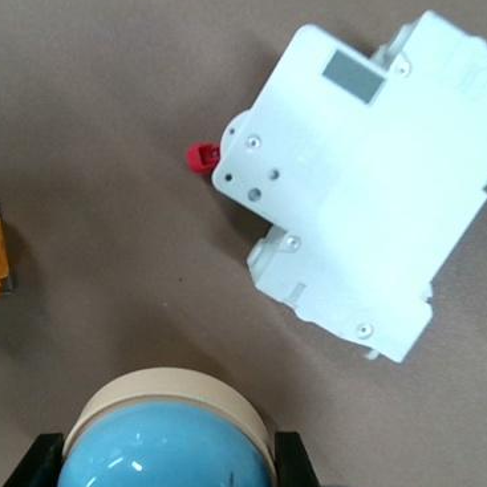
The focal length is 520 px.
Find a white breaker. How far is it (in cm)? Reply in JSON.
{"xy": [368, 158], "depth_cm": 12.3}
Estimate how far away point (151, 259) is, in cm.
16.4
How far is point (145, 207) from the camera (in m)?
0.161
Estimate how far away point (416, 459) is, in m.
0.170
